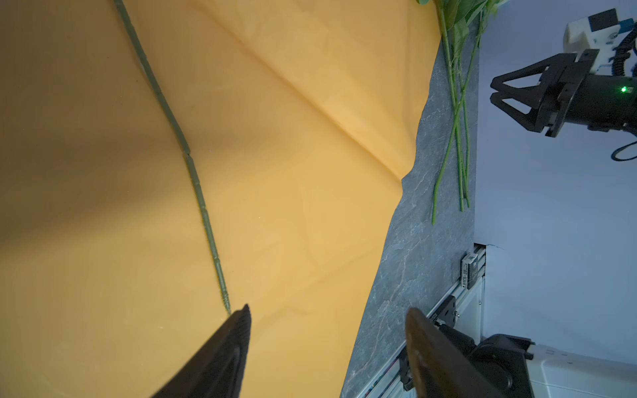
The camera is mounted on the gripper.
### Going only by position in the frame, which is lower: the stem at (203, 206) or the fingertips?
The fingertips

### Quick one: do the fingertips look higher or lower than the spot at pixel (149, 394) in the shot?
Higher

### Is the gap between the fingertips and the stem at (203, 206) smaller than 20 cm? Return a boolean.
True

